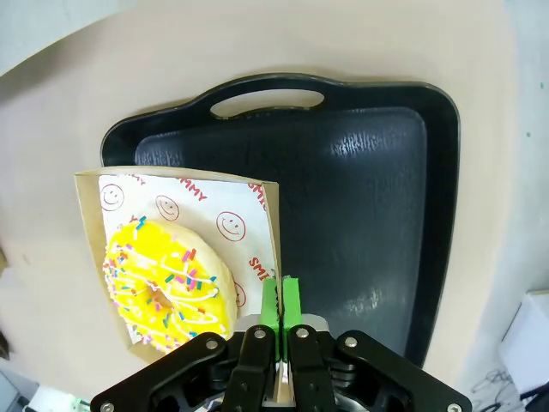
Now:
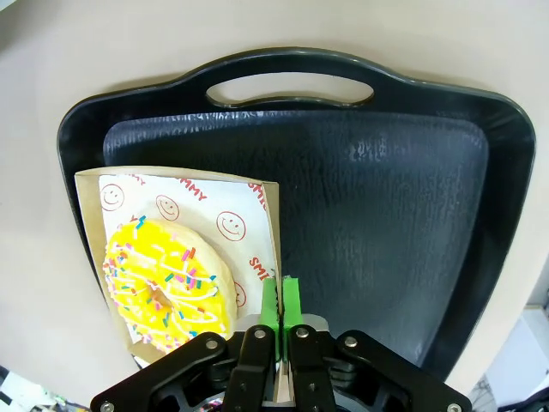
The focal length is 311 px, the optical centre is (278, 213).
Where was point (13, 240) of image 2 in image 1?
[52, 244]
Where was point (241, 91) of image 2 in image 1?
[236, 106]
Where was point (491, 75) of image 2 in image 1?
[424, 70]
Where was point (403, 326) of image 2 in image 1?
[387, 286]
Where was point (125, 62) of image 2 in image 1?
[148, 91]
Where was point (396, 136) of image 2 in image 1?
[352, 128]
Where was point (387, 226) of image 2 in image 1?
[356, 198]
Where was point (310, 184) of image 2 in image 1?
[292, 171]
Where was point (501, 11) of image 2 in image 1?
[428, 18]
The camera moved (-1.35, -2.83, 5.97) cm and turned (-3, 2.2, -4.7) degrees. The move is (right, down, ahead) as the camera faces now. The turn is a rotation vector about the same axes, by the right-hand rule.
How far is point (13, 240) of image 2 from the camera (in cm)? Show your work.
Match in image 1: (52, 244)
Lens distortion: too large to triangulate
Depth ≈ 23.2 cm
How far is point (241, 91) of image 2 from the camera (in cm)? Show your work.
Match in image 1: (236, 106)
Lens distortion: too large to triangulate
Depth ≈ 15.7 cm
